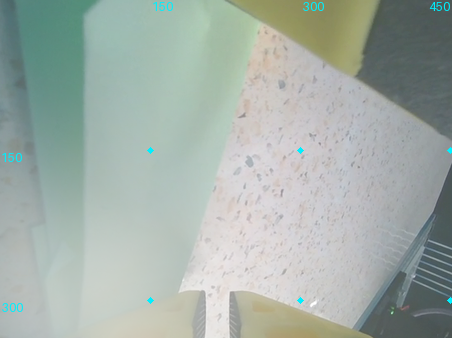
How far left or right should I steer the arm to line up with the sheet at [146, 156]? Left by 15 millimeters.
